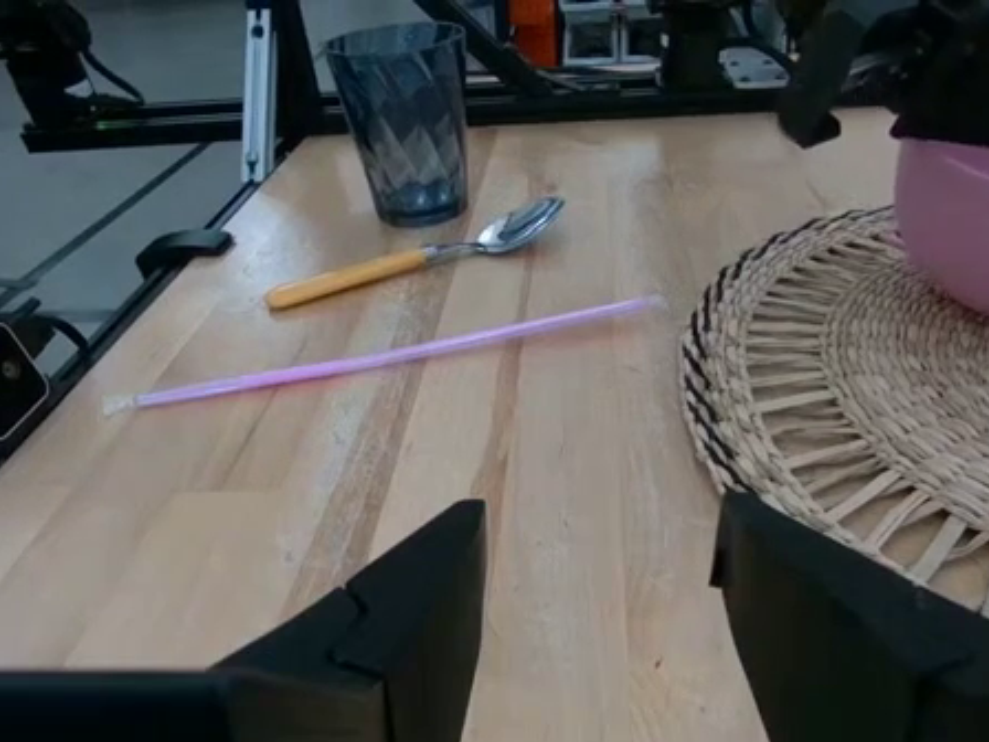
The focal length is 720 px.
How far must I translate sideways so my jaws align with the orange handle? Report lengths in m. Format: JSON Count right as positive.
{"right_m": -0.096}

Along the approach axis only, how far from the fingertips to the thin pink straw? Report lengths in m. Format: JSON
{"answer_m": 0.270}

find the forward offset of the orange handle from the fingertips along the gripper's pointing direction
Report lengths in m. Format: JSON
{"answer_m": 0.338}

